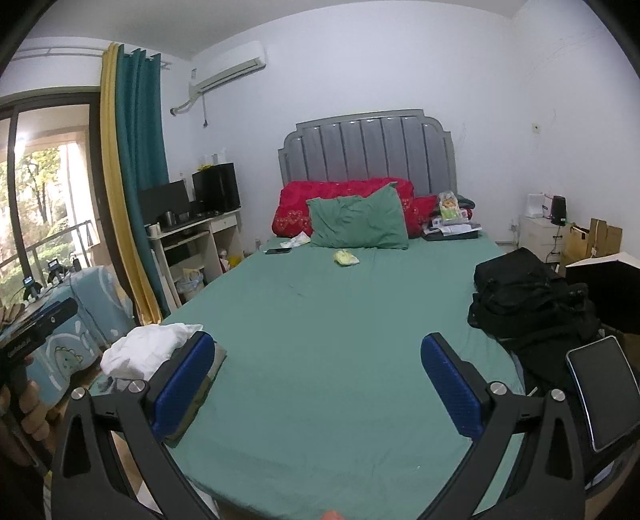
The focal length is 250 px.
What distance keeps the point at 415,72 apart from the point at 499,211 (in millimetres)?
1327

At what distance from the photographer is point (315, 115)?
5.676ft

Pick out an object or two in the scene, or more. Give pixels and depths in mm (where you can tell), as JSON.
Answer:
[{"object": "phone", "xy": [604, 400]}, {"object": "green-sheeted bed", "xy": [340, 340], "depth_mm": 610}, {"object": "crumpled white garment", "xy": [140, 350], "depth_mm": 399}]

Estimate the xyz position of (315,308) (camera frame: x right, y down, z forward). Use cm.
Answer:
(-1.0, 13.6, 78.4)

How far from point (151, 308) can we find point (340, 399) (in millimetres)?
1662

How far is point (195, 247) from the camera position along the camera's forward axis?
6.582 feet

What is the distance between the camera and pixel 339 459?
0.307m

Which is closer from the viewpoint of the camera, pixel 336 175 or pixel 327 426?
pixel 327 426

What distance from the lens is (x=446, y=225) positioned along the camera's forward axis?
1.259m

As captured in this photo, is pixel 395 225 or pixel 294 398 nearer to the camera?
pixel 294 398

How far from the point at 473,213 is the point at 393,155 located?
0.808 meters

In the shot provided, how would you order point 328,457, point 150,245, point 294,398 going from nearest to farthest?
point 328,457
point 294,398
point 150,245

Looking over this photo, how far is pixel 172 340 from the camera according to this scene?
0.445 m

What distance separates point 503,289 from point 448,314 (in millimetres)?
176

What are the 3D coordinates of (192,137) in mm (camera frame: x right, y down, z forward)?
(-1267, -1302, 2015)

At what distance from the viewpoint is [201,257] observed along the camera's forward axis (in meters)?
1.987

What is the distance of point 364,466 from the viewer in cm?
28.5

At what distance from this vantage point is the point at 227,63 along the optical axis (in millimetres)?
1550
